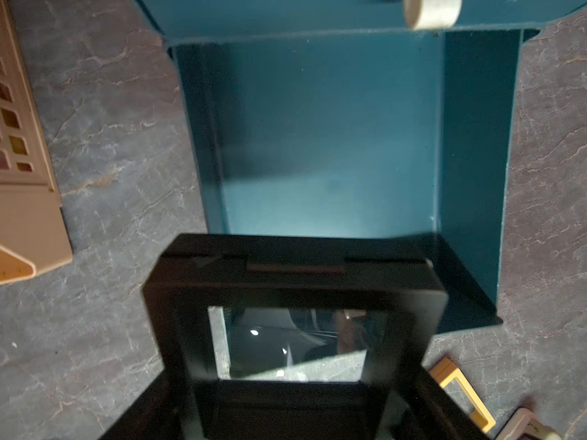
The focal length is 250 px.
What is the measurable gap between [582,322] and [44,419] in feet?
2.095

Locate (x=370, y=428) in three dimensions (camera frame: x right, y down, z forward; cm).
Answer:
(2.3, 5.7, 7.5)

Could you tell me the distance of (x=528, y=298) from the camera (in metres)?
0.321

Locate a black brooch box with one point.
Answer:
(295, 290)

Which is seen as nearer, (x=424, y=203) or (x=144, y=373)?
(x=424, y=203)

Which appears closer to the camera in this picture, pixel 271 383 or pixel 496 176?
pixel 271 383

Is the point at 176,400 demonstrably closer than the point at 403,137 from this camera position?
Yes

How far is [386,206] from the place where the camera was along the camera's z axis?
0.698 ft

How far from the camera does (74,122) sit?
0.235 m

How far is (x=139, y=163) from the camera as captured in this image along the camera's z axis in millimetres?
246

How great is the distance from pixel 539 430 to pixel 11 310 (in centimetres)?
58.9

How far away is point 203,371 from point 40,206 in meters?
0.247

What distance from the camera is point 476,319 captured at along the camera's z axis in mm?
183

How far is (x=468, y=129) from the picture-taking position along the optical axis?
18.0 centimetres

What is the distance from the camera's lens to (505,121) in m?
0.156

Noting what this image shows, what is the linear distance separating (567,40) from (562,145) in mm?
112

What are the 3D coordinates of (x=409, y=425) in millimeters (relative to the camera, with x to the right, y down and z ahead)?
(28, 47, 63)

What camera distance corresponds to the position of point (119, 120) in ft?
0.789
